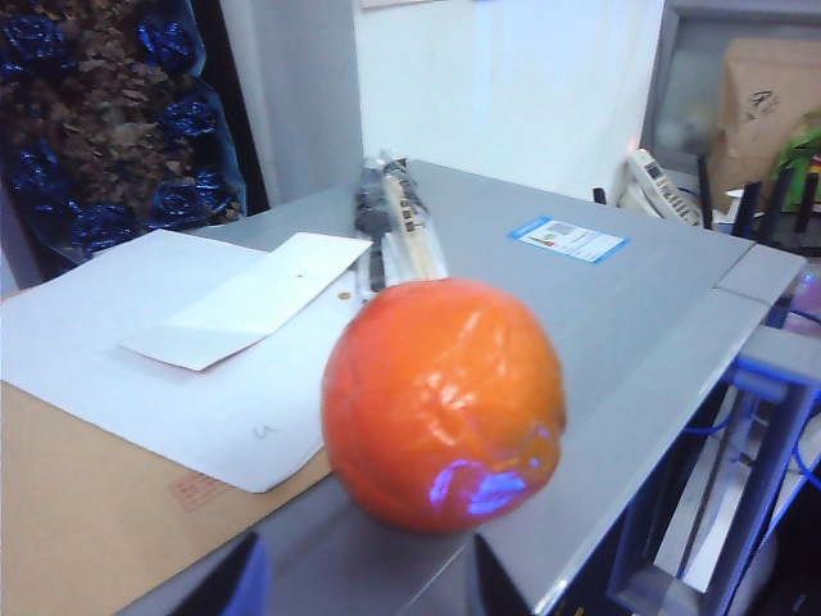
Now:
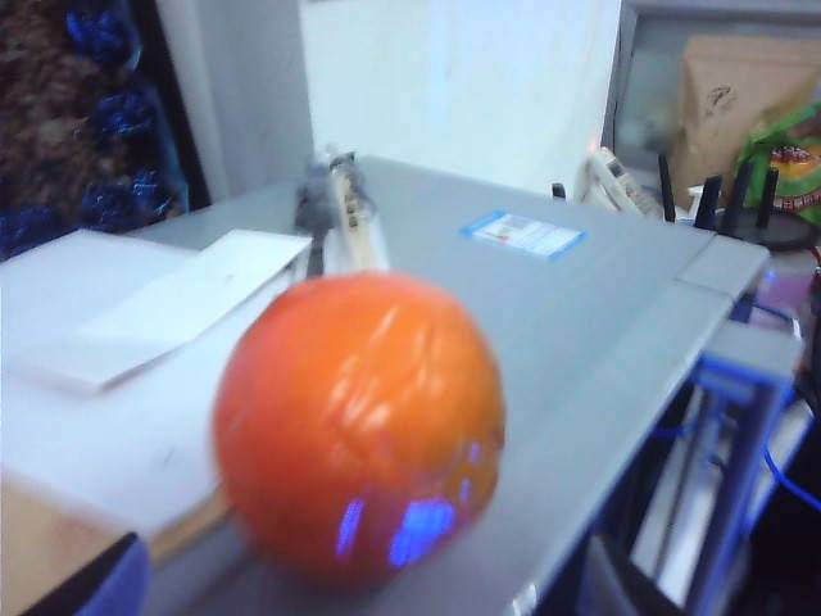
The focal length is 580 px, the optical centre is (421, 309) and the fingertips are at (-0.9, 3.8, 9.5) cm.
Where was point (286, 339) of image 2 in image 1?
[386, 335]
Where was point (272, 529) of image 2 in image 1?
[375, 487]
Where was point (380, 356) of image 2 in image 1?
[467, 351]
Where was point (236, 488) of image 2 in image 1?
[346, 456]
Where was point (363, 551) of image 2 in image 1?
[449, 508]
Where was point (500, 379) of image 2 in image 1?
[562, 374]
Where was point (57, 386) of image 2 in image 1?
[159, 369]
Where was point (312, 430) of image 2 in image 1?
[411, 411]
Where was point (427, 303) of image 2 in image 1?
[504, 307]
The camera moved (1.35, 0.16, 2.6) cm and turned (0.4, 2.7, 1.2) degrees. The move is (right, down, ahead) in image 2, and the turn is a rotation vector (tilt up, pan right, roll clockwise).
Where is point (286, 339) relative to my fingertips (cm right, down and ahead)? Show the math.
Match in image 1: (386, 335)
Lens distortion: small
Without the rotation = (386, 335) rotated by (-0.4, -2.7, -1.2) degrees = (359, 340)
Disparity in x = 359 - 286 = 73 px
Pixels from centre = 359 - 421 = -62 px
Depth = (focal length * move right - pixels from centre * move ahead) / disparity = (580 * 1.35 - (-62) * 2.6) / 73 = (783 - (-161.2)) / 73 = 944.2 / 73 = 12.9 cm
Right of the camera = (x - centre x) * depth / focal length = (286 - 421) * 12.9 / 580 = -3.0 cm
Down from the camera = (y - centre y) * depth / focal length = (339 - 309) * 12.9 / 580 = 0.7 cm
Offset = (right, down, depth) - fingertips = (-3.0, 0.7, 12.9) - (-0.9, 3.8, 9.5) = (-2.1, -3.1, 3.4) cm
Between the fingers? no
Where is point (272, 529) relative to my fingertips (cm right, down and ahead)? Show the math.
Match in image 1: (375, 487)
Lens distortion: small
Without the rotation = (375, 487) rotated by (-0.4, -2.7, -1.2) degrees = (351, 494)
Disparity in x = 351 - 272 = 79 px
Pixels from centre = 351 - 421 = -70 px
Depth = (focal length * move right - pixels from centre * move ahead) / disparity = (580 * 1.35 - (-70) * 2.6) / 79 = (783 - (-182)) / 79 = 965 / 79 = 12.2 cm
Right of the camera = (x - centre x) * depth / focal length = (272 - 421) * 12.2 / 580 = -3.1 cm
Down from the camera = (y - centre y) * depth / focal length = (529 - 309) * 12.2 / 580 = 4.6 cm
Offset = (right, down, depth) - fingertips = (-3.1, 4.6, 12.2) - (-0.9, 3.8, 9.5) = (-2.2, 0.8, 2.7) cm
Between the fingers? no
